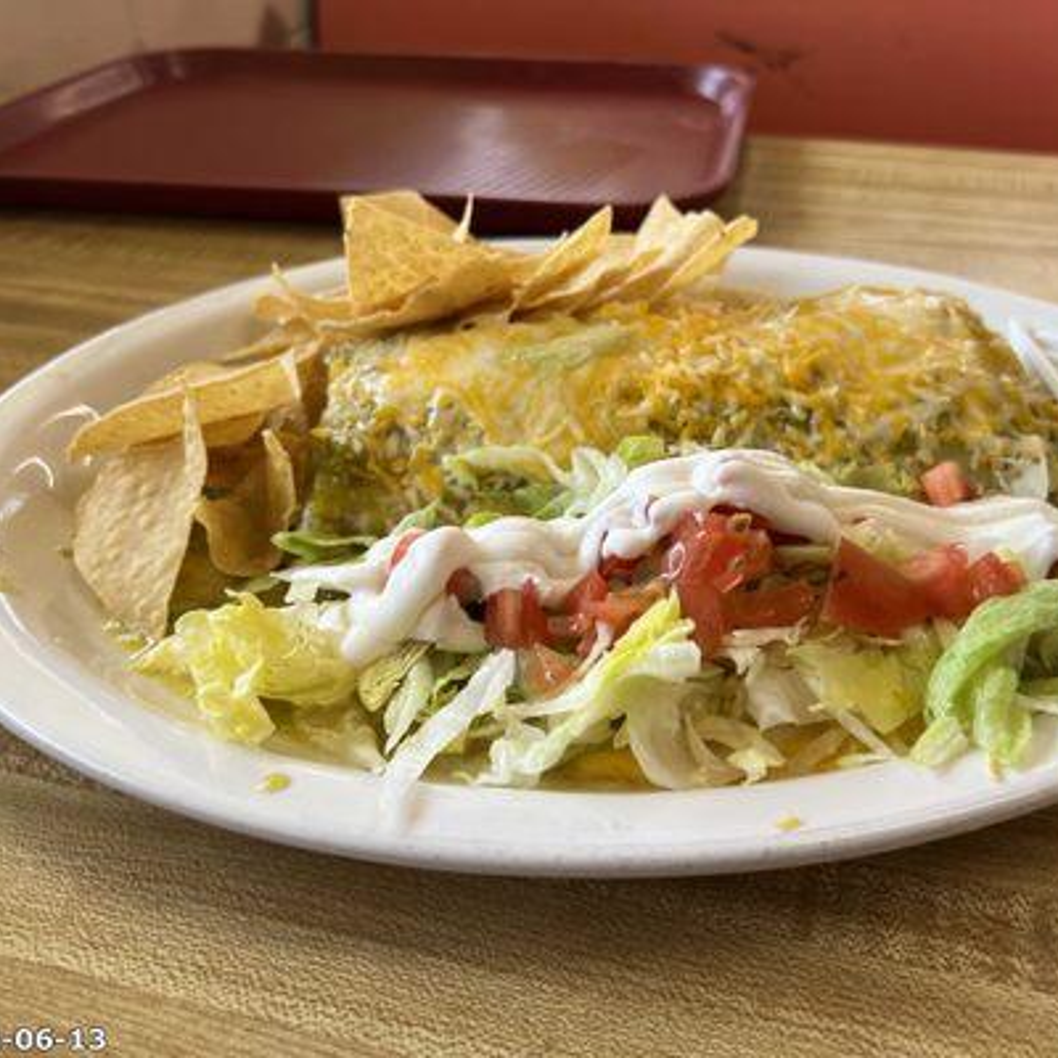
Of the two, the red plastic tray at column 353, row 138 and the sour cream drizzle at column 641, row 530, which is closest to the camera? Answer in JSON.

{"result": "sour cream drizzle"}

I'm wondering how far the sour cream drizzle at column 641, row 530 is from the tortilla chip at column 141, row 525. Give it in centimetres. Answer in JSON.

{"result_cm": 15.3}

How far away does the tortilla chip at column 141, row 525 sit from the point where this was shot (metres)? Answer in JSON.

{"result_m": 0.596}

